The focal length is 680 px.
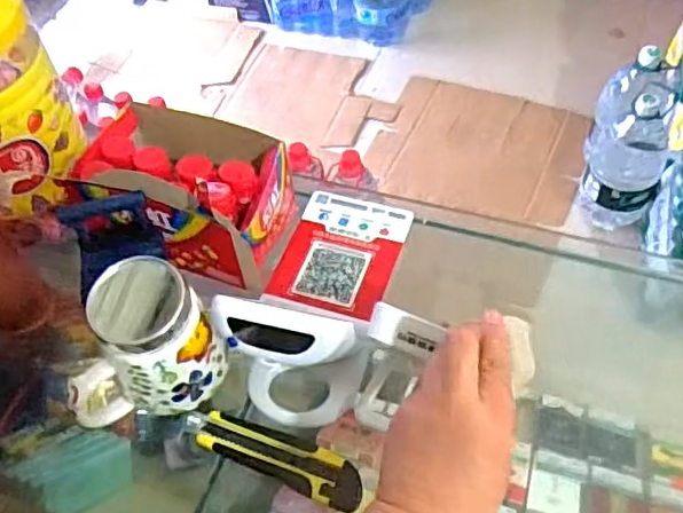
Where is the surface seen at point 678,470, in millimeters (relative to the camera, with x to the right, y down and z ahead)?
(380, 240, 767)

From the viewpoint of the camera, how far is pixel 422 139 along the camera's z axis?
6.120ft

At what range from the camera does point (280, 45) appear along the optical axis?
2.064 meters

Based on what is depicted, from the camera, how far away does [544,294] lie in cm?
164.4

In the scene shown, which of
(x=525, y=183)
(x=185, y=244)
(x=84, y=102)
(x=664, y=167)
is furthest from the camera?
(x=525, y=183)

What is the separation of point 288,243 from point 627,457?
1.503ft

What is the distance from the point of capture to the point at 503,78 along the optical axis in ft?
6.621

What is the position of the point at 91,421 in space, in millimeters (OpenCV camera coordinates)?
(-201, 133, 549)

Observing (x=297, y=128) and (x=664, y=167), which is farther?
(x=297, y=128)

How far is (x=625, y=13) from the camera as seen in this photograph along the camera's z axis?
200.1cm

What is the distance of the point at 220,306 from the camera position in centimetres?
49.1

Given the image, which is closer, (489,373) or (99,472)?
(489,373)

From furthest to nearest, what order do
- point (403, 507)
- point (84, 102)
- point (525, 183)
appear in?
point (525, 183)
point (84, 102)
point (403, 507)

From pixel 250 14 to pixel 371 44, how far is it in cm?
40.2

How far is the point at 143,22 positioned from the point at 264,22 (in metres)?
0.371

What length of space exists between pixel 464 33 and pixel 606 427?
5.149 ft

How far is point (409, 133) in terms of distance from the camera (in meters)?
1.883

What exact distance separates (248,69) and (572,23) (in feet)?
3.218

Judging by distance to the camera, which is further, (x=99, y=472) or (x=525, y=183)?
(x=525, y=183)

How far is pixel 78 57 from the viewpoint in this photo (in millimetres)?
2061

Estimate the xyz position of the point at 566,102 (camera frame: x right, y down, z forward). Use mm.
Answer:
(644, -440, 1949)

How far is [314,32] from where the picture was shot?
2114 millimetres

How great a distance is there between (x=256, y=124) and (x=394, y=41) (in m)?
0.529
